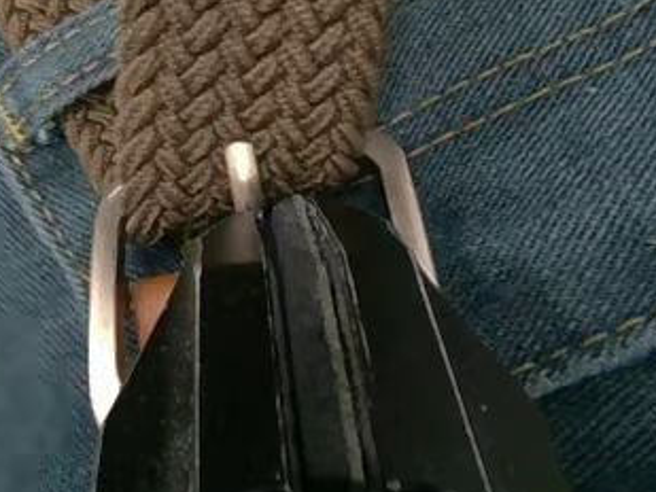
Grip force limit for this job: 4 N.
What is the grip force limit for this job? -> The grip force limit is 4 N.
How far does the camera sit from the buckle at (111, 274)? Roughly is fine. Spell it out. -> nine centimetres
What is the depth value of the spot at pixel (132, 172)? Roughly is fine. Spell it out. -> nine centimetres
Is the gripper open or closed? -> The gripper looks closed, with its black jaws close together.
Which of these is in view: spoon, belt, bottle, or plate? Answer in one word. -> Belt
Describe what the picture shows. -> A black gripper is in front of the metal buckle of a brown woven belt, which is on a pair of blue jeans.
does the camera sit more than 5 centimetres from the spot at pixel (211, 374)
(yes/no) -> yes
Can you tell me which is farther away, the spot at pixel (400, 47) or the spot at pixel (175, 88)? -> the spot at pixel (400, 47)
